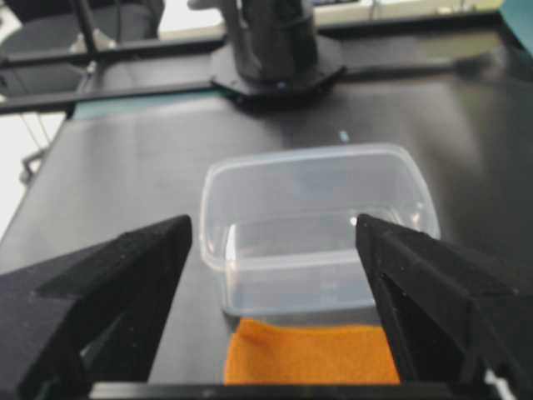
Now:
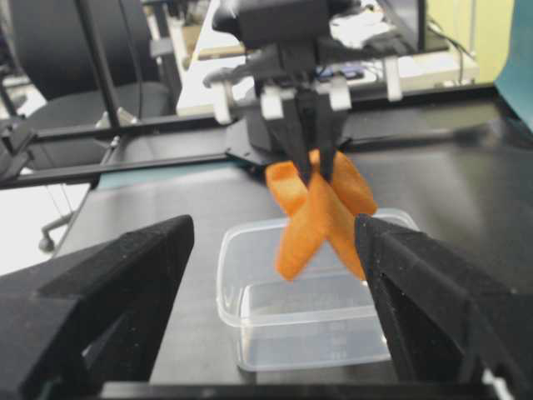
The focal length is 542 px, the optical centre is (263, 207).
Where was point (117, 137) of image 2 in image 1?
[94, 63]
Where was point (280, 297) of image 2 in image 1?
[268, 237]
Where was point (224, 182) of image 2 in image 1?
[209, 113]
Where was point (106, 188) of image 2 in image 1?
[82, 119]
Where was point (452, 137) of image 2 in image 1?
[453, 67]
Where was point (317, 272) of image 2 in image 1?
[307, 211]
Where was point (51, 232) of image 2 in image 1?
[31, 165]
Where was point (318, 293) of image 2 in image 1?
[308, 233]
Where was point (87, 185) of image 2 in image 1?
[63, 114]
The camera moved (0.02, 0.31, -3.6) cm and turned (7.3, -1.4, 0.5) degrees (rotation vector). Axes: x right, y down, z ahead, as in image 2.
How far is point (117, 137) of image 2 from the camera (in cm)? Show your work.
In image 1: (94, 63)
Lens distortion: small
Corrected for the turn = (94, 63) rotated by (-7.3, 1.4, -0.5) degrees = (112, 137)
Disparity in x = 112 − 117 = -5 px, too small to triangulate
Estimated depth ≈ 90.2 cm
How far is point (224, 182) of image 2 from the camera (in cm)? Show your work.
In image 1: (209, 113)
Lens distortion: small
Corrected for the turn = (209, 113) rotated by (-7.3, 1.4, -0.5) degrees = (223, 183)
Disparity in x = 223 − 224 = -1 px, too small to triangulate
Estimated depth ≈ 73.7 cm
